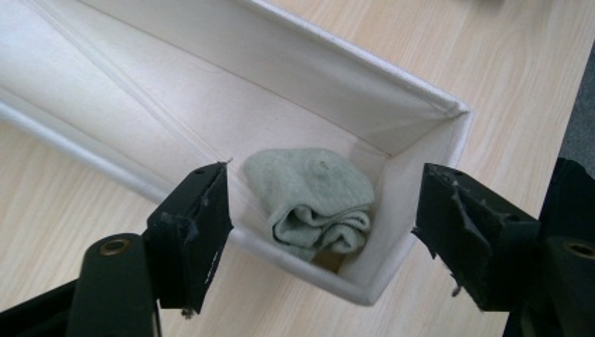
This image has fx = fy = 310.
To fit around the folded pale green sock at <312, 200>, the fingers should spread 8 cm.
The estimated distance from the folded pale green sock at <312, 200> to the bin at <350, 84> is 8 cm.
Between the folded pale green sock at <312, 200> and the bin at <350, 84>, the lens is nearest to the bin.
